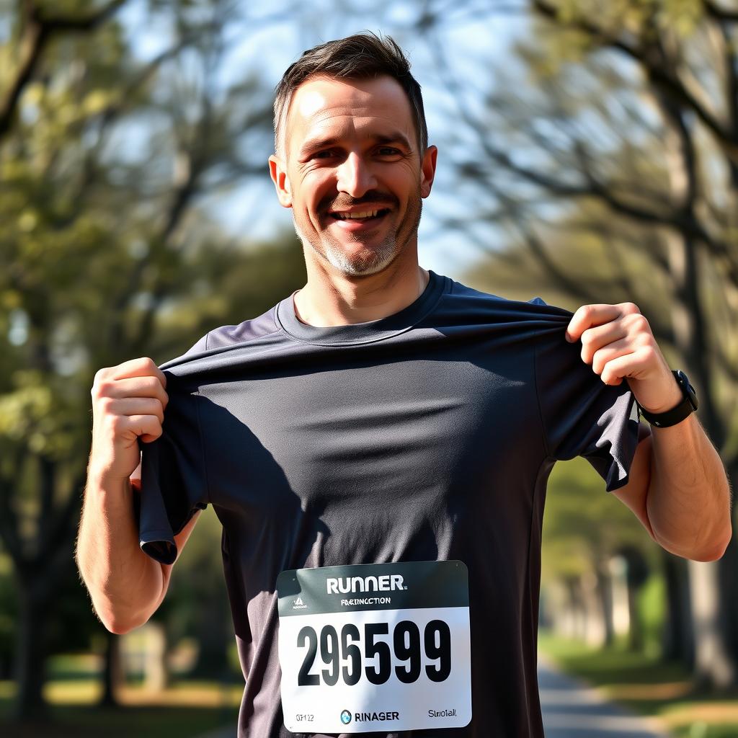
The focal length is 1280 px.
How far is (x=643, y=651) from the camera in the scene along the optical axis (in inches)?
1850

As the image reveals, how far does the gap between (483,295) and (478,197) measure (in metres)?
16.5

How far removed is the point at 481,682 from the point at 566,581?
74677 mm

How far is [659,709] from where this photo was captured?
21938 mm

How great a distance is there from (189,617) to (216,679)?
13.3 m

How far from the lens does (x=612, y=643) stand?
5469cm

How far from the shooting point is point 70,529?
21.5 metres

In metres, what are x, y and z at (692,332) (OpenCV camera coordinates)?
(5.33, -0.60, 21.09)

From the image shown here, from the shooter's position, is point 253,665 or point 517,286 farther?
point 517,286

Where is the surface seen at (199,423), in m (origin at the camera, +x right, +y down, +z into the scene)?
(-0.41, 0.13, 3.13)

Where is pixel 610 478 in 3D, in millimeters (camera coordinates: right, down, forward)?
(558, 252, 2959)

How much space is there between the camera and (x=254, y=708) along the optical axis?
9.75ft

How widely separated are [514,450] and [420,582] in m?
0.37

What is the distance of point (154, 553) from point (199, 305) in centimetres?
1816

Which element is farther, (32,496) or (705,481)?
(32,496)

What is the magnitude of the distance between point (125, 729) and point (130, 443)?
21.1 meters

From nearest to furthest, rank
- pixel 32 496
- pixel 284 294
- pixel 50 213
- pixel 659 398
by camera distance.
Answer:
pixel 659 398 < pixel 50 213 < pixel 284 294 < pixel 32 496

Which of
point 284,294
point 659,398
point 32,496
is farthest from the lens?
point 32,496

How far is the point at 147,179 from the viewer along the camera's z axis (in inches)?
818

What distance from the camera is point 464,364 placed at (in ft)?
10.0

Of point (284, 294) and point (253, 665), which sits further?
point (284, 294)

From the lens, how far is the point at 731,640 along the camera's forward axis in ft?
78.3

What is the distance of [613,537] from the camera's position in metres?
39.8
